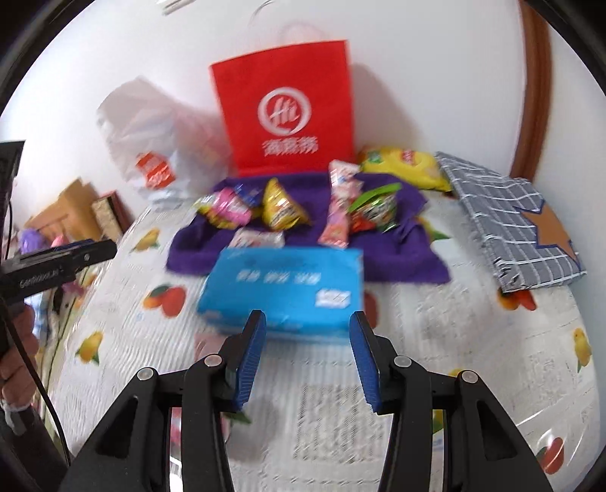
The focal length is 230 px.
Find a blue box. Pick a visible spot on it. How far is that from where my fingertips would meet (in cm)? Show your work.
Where the fingertips would meet: pixel (310, 321), depth ≈ 12.9 cm
Blue box: pixel (308, 293), depth ≈ 20.2 cm
Forward = object depth - fingertip depth = 20.2 - 12.9 = 7.3 cm
Right of the fingertips ≈ -0.1 cm
Down from the fingertips ≈ -0.5 cm
Total distance = sqrt(forward^2 + right^2 + down^2) = sqrt(7.3^2 + (-0.1)^2 + (-0.5)^2) = 7.3 cm
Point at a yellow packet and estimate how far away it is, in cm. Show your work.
Pixel: (283, 212)
Edge pixels: (265, 223), (292, 199)
Apparent span = sqrt((292 - 265)^2 + (223 - 199)^2) = 36 px
True span ≈ 5.2 cm
Distance = focal length * true span / apparent span = 230 * 5.2 / 36 = 33.2 cm
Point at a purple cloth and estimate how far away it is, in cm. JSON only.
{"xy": [405, 258], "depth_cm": 24.6}
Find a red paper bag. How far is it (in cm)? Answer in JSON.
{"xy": [285, 100], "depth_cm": 31.5}
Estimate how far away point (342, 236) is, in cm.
30.3
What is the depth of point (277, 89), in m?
0.300
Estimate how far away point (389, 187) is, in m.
0.273
